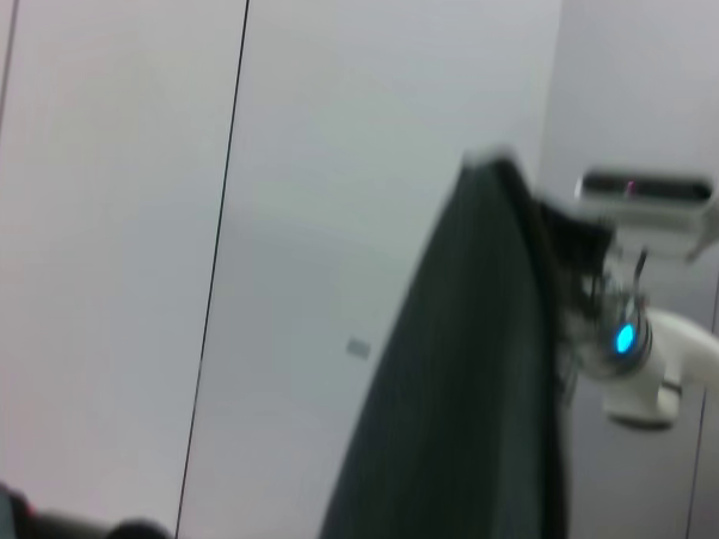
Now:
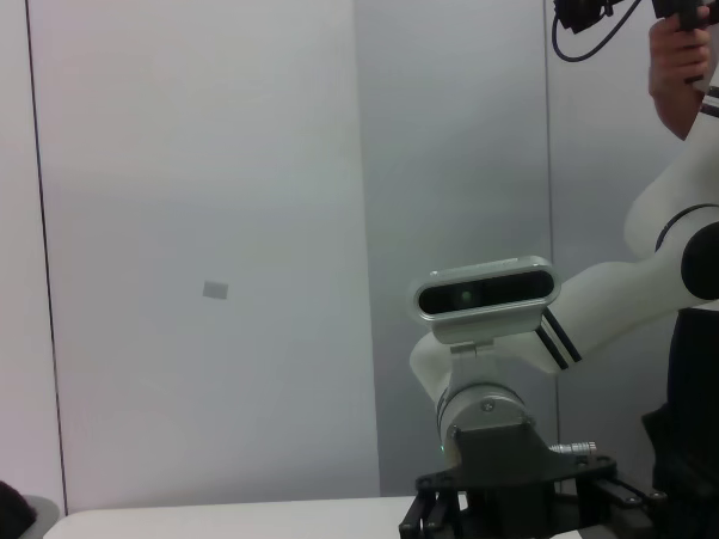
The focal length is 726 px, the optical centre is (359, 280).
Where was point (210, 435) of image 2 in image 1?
[326, 495]
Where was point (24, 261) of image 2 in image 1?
[190, 288]
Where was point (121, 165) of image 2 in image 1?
[294, 213]
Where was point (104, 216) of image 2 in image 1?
[269, 259]
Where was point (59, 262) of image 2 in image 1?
[220, 295]
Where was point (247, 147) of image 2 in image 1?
[416, 215]
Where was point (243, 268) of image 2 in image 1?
[389, 332]
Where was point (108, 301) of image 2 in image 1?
[256, 341]
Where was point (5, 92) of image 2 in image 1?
[206, 130]
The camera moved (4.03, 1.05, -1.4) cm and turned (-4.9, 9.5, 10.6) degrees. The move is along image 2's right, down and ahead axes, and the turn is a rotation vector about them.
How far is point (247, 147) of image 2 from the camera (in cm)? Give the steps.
In image 1: (416, 215)
Lens distortion: small
Corrected for the turn = (416, 215) rotated by (4.9, -9.5, -10.6) degrees = (277, 153)
Disparity in x = 277 - 247 = 30 px
Pixels from centre = 277 - 359 = -82 px
Depth = (focal length * move right - pixels from centre * move ahead) / disparity = (726 * 4.03 - (-82) * (-1.4)) / 30 = (2925.78 - 114.8) / 30 = 2810.98 / 30 = 93.7 cm
